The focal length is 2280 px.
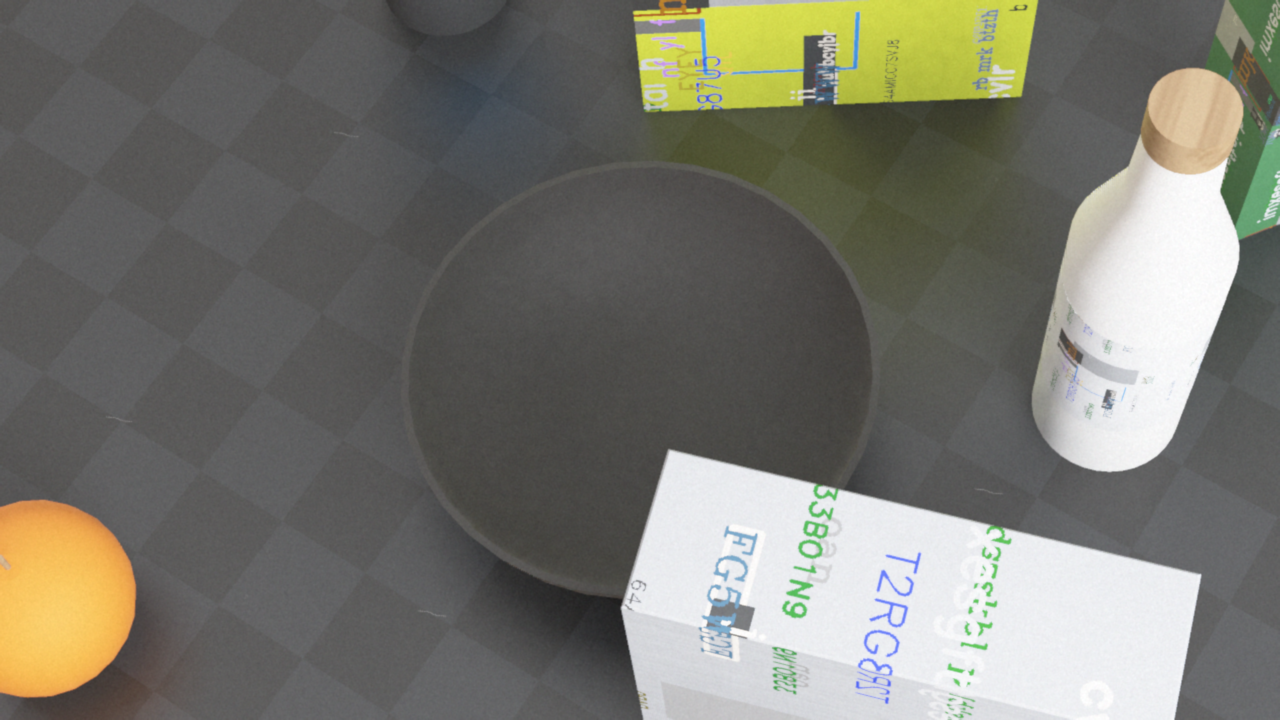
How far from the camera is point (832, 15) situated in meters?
0.945

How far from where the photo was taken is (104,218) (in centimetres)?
100.5

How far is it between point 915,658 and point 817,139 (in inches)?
14.50

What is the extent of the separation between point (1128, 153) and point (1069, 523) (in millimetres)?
176

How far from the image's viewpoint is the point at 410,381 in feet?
2.962

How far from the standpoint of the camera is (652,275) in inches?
37.90

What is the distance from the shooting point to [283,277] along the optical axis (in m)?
0.987

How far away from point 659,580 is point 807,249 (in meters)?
0.263

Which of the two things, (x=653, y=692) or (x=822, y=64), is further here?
(x=822, y=64)

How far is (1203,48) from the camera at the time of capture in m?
1.009

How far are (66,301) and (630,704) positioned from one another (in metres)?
0.307

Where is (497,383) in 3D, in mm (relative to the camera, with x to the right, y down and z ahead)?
(-59, 10, 945)

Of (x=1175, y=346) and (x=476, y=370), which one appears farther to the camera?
(x=476, y=370)

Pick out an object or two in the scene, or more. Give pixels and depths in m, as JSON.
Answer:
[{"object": "bottle", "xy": [1142, 283], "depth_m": 0.791}]

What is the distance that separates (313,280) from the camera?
0.985 metres

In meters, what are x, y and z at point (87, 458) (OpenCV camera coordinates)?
(-0.232, 0.041, 0.955)

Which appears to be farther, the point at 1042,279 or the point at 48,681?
the point at 1042,279

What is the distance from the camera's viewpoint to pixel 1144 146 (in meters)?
0.744
